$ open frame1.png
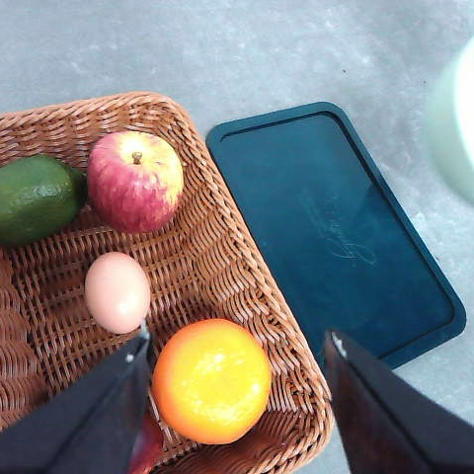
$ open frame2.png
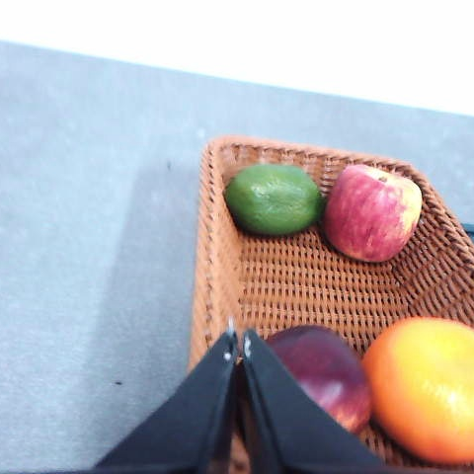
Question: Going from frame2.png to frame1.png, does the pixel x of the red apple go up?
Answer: no

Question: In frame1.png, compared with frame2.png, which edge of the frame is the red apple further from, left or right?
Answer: right

